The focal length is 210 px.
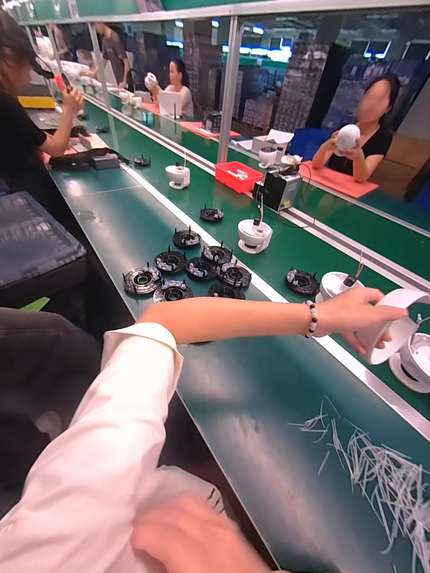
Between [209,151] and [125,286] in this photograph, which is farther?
[209,151]

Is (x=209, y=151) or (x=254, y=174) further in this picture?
(x=209, y=151)

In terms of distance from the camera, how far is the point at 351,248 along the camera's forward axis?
2.717ft

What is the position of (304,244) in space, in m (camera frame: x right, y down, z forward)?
(0.407, -0.192, 0.942)

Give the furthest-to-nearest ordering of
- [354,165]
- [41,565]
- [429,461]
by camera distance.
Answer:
[354,165], [429,461], [41,565]

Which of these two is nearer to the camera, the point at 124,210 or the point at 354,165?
the point at 124,210

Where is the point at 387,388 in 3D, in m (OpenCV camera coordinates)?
(0.387, 0.229, 0.465)

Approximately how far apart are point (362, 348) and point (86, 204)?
1235 millimetres

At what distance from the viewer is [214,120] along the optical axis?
196.3 centimetres

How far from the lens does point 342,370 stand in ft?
1.588

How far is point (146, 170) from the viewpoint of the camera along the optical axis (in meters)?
1.258

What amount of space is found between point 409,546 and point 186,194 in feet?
4.206

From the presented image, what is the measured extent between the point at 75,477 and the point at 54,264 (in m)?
0.767

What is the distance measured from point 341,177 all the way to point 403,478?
159.4 centimetres

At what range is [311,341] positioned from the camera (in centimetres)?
52.9

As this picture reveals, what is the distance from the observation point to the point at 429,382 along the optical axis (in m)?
0.431

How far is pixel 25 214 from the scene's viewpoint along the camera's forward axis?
0.964 meters

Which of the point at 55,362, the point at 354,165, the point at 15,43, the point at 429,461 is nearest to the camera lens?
the point at 429,461

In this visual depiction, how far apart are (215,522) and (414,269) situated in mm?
2029

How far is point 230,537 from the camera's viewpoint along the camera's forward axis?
0.497 feet

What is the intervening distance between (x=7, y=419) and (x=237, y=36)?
5.430 ft

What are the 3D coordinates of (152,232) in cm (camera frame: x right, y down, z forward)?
(-33.5, -28.9, 111.2)

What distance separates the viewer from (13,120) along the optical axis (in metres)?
1.025
